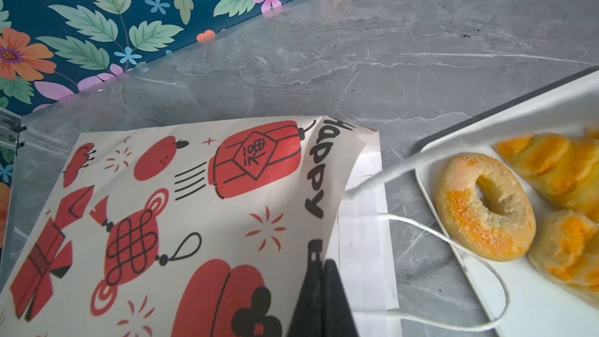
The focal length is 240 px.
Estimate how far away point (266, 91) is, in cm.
35.3
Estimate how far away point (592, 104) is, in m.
0.290
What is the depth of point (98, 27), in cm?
35.8
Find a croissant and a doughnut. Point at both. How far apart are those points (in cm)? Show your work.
Croissant: pixel (587, 175), depth: about 22.1 cm
Doughnut: pixel (495, 231), depth: about 21.8 cm
Difference across the image: about 9.8 cm
Depth difference = 22.1 - 21.8 = 0.3 cm
Straight-line distance = sqrt(difference across the image^2 + depth difference^2) = sqrt(9.8^2 + 0.3^2) = 9.8 cm
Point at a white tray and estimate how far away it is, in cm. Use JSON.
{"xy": [548, 321], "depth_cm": 21.7}
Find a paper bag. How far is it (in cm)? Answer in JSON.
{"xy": [164, 256], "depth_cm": 14.7}
